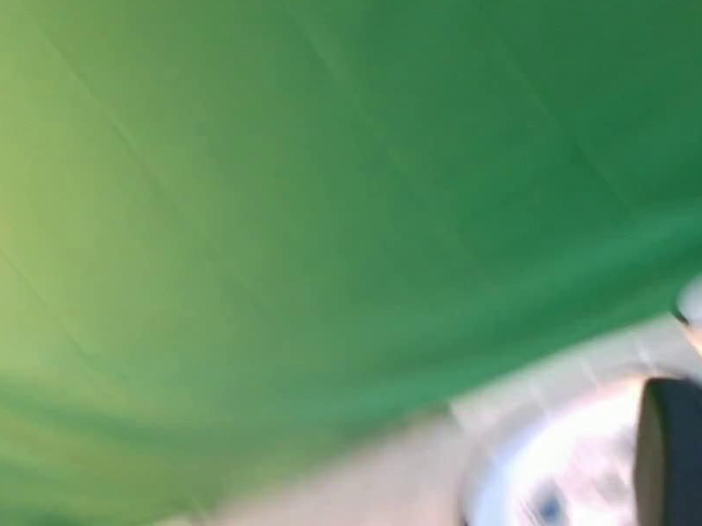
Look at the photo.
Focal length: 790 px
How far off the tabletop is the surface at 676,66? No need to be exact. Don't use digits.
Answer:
Eighteen centimetres.
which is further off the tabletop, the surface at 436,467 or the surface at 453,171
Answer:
The surface at 453,171.
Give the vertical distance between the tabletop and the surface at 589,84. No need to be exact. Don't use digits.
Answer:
Twenty centimetres.
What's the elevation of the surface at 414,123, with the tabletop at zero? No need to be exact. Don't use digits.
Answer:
Twenty-four centimetres.
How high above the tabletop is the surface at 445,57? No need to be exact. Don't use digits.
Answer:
Twenty-seven centimetres.
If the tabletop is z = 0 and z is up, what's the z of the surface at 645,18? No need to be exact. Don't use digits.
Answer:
Twenty-two centimetres.
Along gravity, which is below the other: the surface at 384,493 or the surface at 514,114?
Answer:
The surface at 384,493.
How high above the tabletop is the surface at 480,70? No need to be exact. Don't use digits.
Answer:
Twenty-five centimetres.
